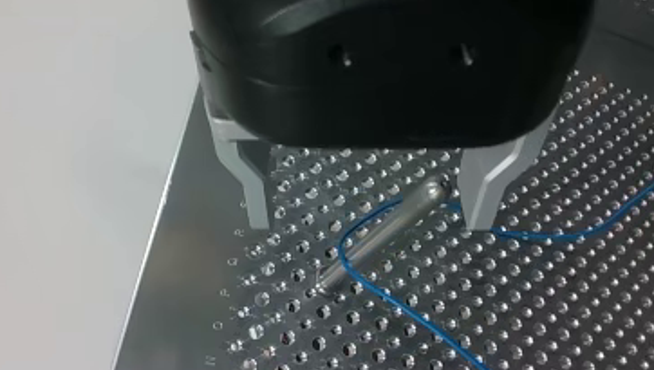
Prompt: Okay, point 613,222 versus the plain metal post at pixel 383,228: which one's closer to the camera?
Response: The plain metal post at pixel 383,228.

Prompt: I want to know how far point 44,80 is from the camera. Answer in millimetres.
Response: 358 millimetres.

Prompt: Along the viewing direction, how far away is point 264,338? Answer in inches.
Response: 13.0 inches.

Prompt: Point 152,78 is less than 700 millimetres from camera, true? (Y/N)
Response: Y.

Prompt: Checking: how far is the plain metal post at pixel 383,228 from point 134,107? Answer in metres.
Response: 0.207 metres.

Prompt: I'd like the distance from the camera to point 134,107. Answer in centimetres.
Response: 36.9 centimetres.

